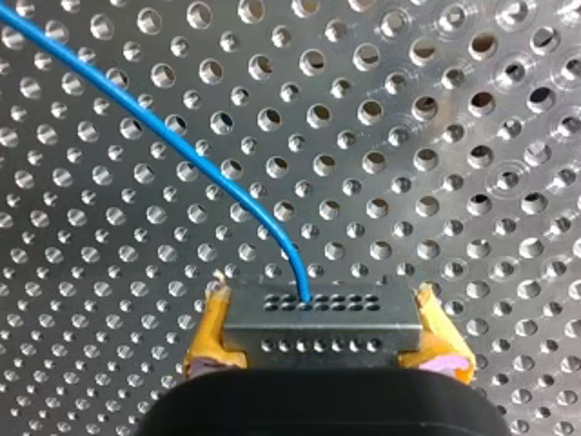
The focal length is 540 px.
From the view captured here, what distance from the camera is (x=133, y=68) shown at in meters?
0.221

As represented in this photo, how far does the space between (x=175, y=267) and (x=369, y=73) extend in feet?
0.423

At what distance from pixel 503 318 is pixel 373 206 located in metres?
0.077

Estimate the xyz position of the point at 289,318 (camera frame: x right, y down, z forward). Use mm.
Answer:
(0, 21, 115)

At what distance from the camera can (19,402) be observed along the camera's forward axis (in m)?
0.335

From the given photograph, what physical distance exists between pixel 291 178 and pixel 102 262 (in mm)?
108

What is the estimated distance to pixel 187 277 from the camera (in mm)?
263

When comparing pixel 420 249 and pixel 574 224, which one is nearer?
pixel 574 224

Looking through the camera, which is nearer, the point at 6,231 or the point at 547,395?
the point at 547,395

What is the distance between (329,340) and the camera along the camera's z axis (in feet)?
0.369

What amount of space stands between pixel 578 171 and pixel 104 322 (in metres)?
0.233

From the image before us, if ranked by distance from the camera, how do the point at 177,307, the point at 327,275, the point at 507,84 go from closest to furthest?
1. the point at 507,84
2. the point at 327,275
3. the point at 177,307

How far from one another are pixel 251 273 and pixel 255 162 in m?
0.056

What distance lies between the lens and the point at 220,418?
77mm

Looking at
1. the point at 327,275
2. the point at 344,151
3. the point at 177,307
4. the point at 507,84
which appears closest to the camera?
the point at 507,84

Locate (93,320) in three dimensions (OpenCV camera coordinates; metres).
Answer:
(-0.103, 0.054, 0.290)

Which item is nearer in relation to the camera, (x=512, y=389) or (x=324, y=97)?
(x=324, y=97)

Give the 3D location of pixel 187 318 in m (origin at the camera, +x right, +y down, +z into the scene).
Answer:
(-0.052, 0.051, 0.279)

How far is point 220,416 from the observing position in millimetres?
77

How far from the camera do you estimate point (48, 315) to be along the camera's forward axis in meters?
0.299

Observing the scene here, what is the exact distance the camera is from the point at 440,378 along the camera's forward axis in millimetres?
81

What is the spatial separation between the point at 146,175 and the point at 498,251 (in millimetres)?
155

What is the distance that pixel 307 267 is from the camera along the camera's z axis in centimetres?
24.6
